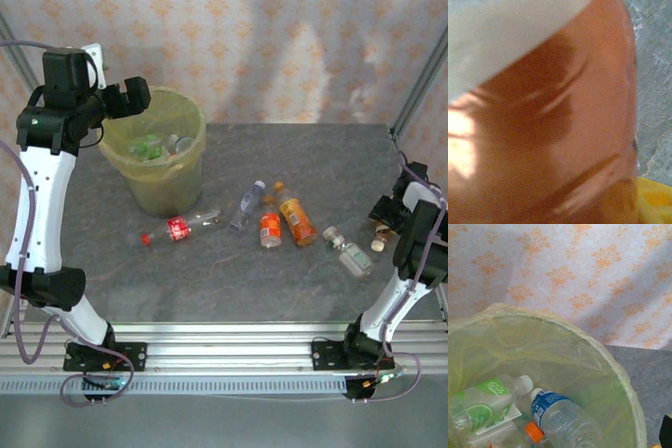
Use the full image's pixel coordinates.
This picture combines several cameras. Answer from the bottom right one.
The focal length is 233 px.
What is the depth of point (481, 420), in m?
0.331
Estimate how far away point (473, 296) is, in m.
0.501
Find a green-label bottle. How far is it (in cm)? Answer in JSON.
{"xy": [483, 408], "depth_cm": 33.3}
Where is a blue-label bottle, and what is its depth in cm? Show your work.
Position in the image: (562, 420)
Edge pixels: (547, 439), (579, 407)
Apparent size = √((579 - 547)² + (439 - 407)²) = 45 px
Real size ≈ 6.6 cm
Distance from the camera = focal length · real size / apparent size = 233 · 6.6 / 45 = 34.2 cm
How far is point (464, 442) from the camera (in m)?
0.325
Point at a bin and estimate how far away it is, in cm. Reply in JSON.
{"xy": [625, 387], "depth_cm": 28.6}
